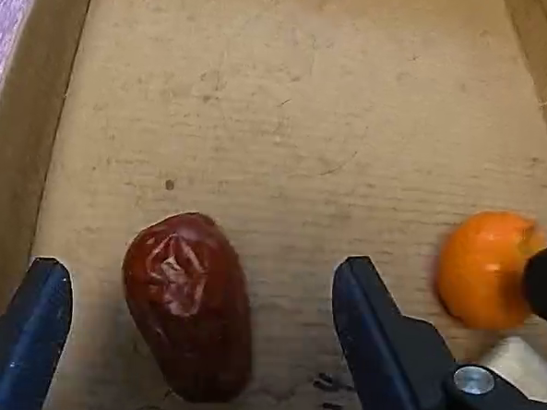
In an upside-down mirrored copy of this picture, flipped only top to bottom, which half holds the red date: left or right? left
If the robot grabbed at the view's centre and missed the red date, which way should the next attempt move, right or left? left
